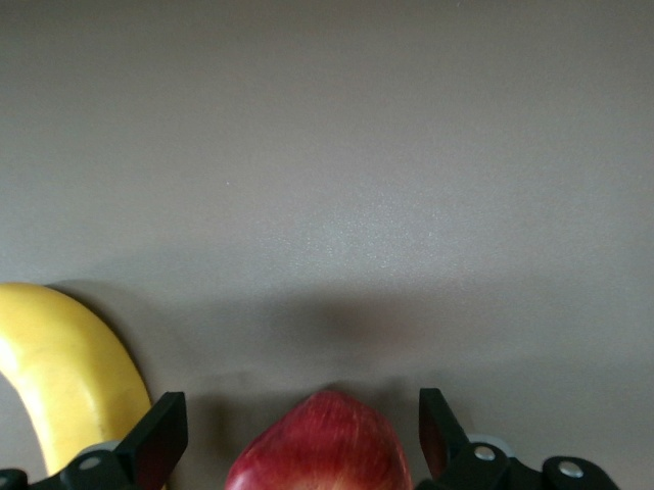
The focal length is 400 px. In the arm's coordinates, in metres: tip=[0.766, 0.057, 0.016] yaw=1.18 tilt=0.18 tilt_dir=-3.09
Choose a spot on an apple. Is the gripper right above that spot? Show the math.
Apple: pixel (332, 443)
Where the gripper would land: (305, 398)
Gap right in the image ≈ 0.013 m
Gap up in the image ≈ -0.005 m
Image right, in the arm's axes = (cos(yaw), sin(yaw)) = (cos(1.18), sin(1.18)) = (0.381, 0.925)
Image up, in the arm's axes = (-sin(yaw), cos(yaw)) = (-0.925, 0.381)
Move = gap right × image right + gap up × image up = 0.013 × (0.381, 0.925) + (-0.005) × (-0.925, 0.381) = (0.010, 0.010) m
Target = tip + move = (0.766, 0.057) + (0.010, 0.010) = (0.776, 0.067) m
Length of the move = √(0.010² + 0.010²) = 0.014 m
Lined up (within 0.02 m)? 0.014 < 0.02, so yes
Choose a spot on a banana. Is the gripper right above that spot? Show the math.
Banana: pixel (78, 383)
Where the gripper would land: (305, 398)
Gap right in the image ≈ -0.093 m
Gap up in the image ≈ 0.008 m
Image right, in the arm's axes = (cos(yaw), sin(yaw)) = (cos(1.18), sin(1.18)) = (0.381, 0.925)
Image up, in the arm's axes = (-sin(yaw), cos(yaw)) = (-0.925, 0.381)
Move = gap right × image right + gap up × image up = -0.093 × (0.381, 0.925) + 0.008 × (-0.925, 0.381) = (-0.043, -0.083) m
Target = tip + move = (0.766, 0.057) + (-0.043, -0.083) = (0.723, -0.026) m
Length of the move = √((-0.043)² + (-0.083)²) = 0.093 m
Lined up (within 0.02 m)? 0.093 ≥ 0.02, so no
